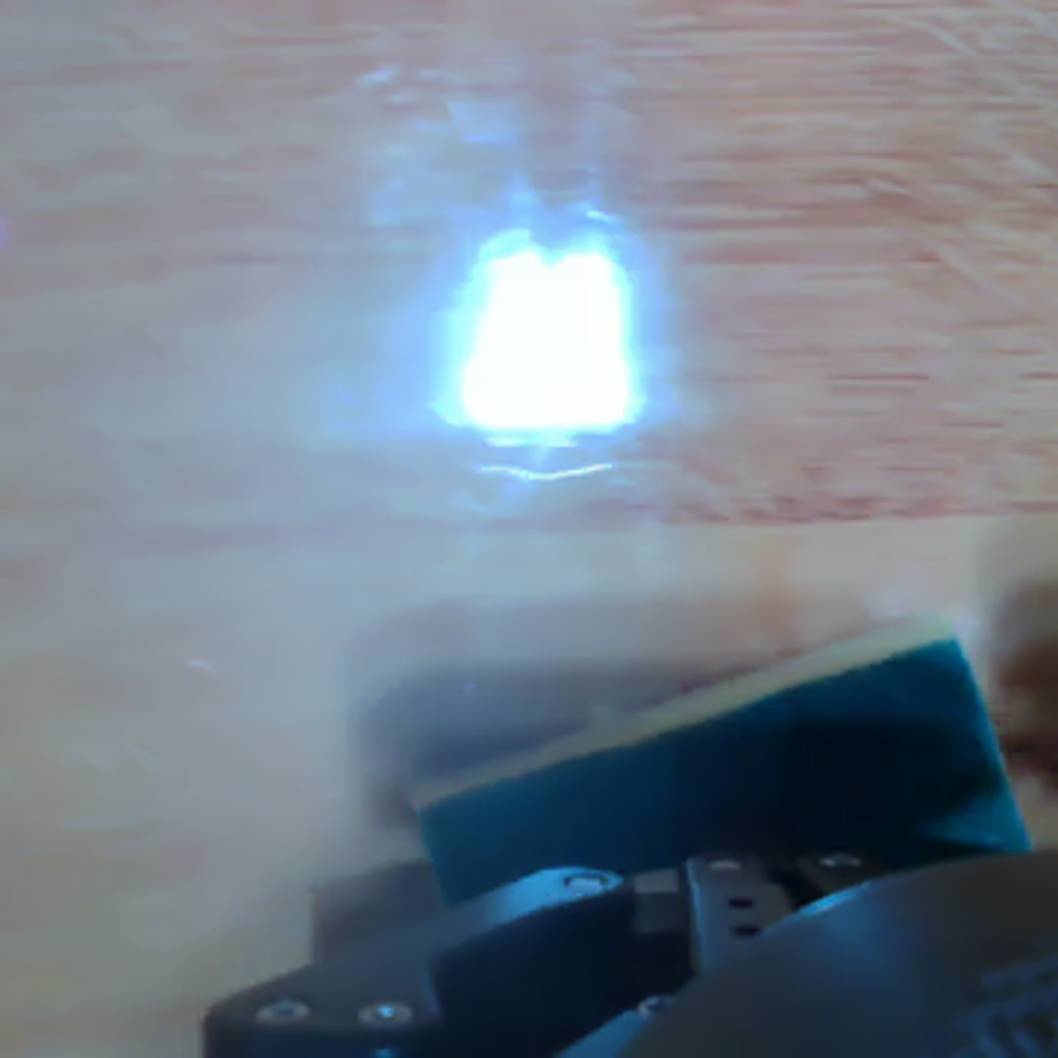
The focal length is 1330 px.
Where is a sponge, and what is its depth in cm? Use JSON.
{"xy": [830, 753], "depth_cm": 20.2}
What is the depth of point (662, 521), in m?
0.239
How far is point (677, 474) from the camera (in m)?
0.239
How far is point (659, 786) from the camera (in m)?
0.201
